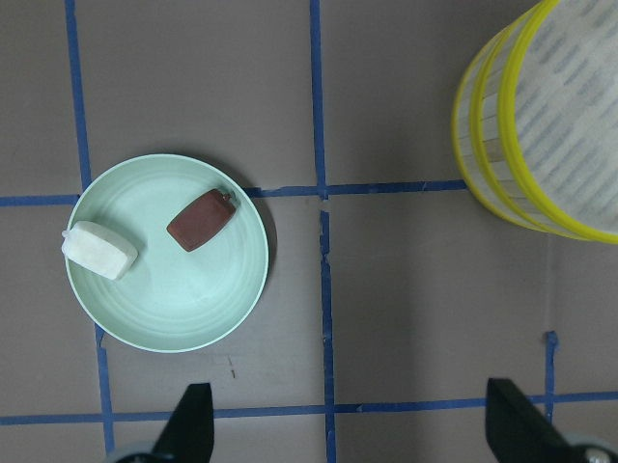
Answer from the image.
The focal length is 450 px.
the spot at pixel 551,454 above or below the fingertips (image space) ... below
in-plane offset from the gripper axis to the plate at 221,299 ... 10.9cm to the left / 4.7cm down
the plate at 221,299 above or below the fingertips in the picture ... above
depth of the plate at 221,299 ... 46.9cm
